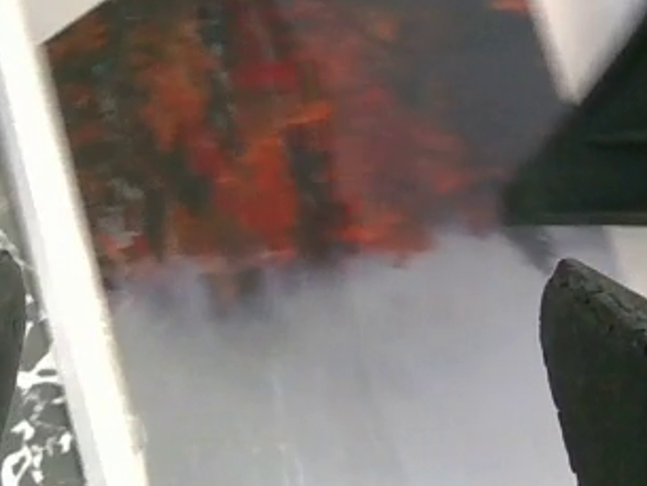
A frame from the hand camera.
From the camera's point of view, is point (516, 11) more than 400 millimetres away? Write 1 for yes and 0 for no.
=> 0
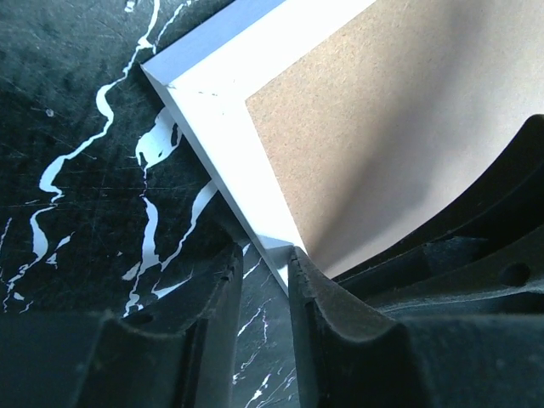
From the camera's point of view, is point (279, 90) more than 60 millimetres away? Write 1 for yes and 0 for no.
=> 1
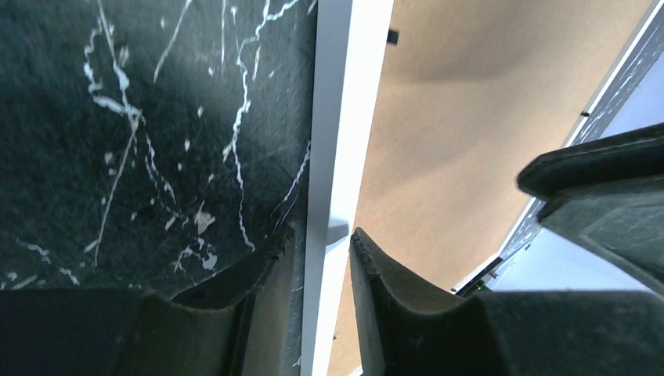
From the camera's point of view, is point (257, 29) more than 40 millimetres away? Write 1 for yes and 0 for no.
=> 1
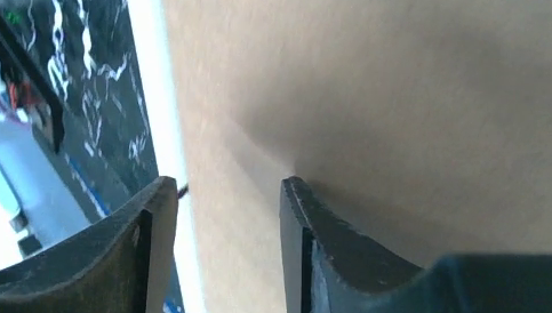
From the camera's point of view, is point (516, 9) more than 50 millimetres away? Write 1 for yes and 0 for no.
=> 1
